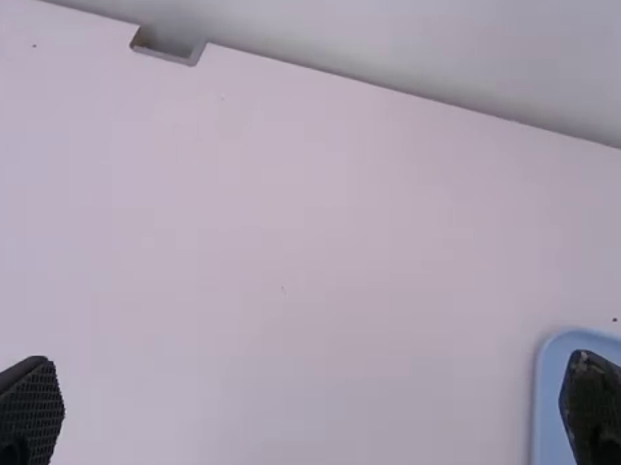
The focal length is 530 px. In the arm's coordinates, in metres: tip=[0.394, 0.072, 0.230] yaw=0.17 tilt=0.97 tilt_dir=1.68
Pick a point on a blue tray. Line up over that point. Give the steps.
Blue tray: pixel (553, 440)
Going straight down, the gripper lands at: (275, 454)
Error right in the picture ≈ 0.185 m
Error up in the picture ≈ 0.009 m
Picture right, in the arm's axes = (cos(yaw), sin(yaw)) = (cos(0.17), sin(0.17)) = (0.986, 0.169)
Picture up, in the arm's axes = (-sin(yaw), cos(yaw)) = (-0.169, 0.986)
Move = error right × picture right + error up × picture up = 0.185 × (0.986, 0.169) + 0.009 × (-0.169, 0.986) = (0.181, 0.040) m
Goal = tip + move = (0.394, 0.072) + (0.181, 0.040) = (0.575, 0.112) m
Distance to move = √(0.181² + 0.040²) = 0.185 m
Lined up before moving (within 0.02 m)? 0.185 ≥ 0.02, so no
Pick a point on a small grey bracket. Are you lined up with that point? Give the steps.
Small grey bracket: pixel (172, 56)
Going straight down, the gripper lands at: (275, 454)
Error right in the picture ≈ -0.101 m
Error up in the picture ≈ 0.322 m
Picture right, in the arm's axes = (cos(yaw), sin(yaw)) = (cos(0.17), sin(0.17)) = (0.986, 0.169)
Picture up, in the arm's axes = (-sin(yaw), cos(yaw)) = (-0.169, 0.986)
Move = error right × picture right + error up × picture up = -0.101 × (0.986, 0.169) + 0.322 × (-0.169, 0.986) = (-0.154, 0.300) m
Goal = tip + move = (0.394, 0.072) + (-0.154, 0.300) = (0.240, 0.372) m
Distance to move = √((-0.154)² + 0.300²) = 0.337 m
Lined up (within 0.02 m)? 0.337 ≥ 0.02, so no
